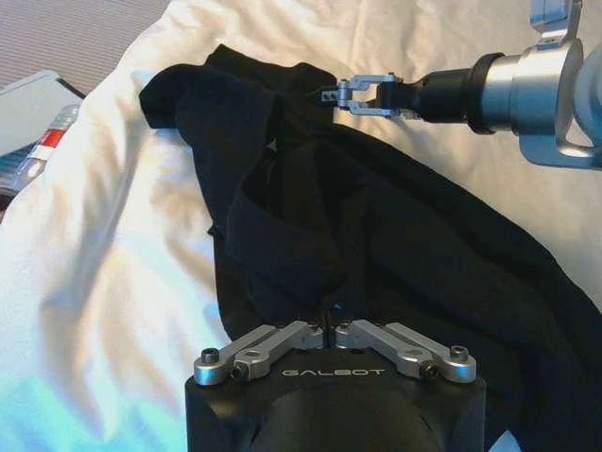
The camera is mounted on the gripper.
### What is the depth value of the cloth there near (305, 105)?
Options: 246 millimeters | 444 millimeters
444 millimeters

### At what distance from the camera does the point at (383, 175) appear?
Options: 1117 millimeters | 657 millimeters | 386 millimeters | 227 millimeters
386 millimeters

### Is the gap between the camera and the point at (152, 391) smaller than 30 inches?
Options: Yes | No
Yes

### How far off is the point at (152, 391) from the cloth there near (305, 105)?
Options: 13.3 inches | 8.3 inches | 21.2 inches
13.3 inches

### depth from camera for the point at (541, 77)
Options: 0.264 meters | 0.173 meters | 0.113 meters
0.264 meters

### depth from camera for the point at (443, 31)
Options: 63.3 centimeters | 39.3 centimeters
63.3 centimeters

